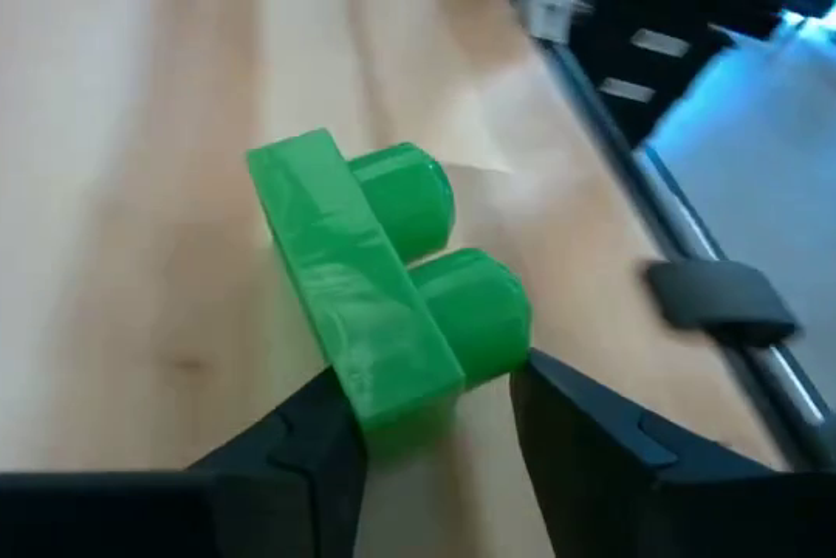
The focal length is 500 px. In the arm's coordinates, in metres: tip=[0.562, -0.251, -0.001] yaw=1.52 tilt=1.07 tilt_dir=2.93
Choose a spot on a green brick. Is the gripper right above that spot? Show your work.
Green brick: pixel (366, 324)
Going straight down, the gripper lands at: (447, 371)
Error right in the picture ≈ -0.024 m
Error up in the picture ≈ -0.009 m (measured parallel to the ground, though from here the point appears above the landing spot)
Picture right, in the arm's axes = (cos(yaw), sin(yaw)) = (cos(1.52), sin(1.52)) = (0.051, 0.999)
Picture up, in the arm's axes = (-sin(yaw), cos(yaw)) = (-0.999, 0.051)
Move = error right × picture right + error up × picture up = -0.024 × (0.051, 0.999) + (-0.009) × (-0.999, 0.051) = (0.008, -0.024) m
Target = tip + move = (0.562, -0.251) + (0.008, -0.024) = (0.570, -0.275) m
Distance to move = √(0.008² + (-0.024)²) = 0.025 m
Lined up (within 0.02 m)? 0.025 ≥ 0.02, so no
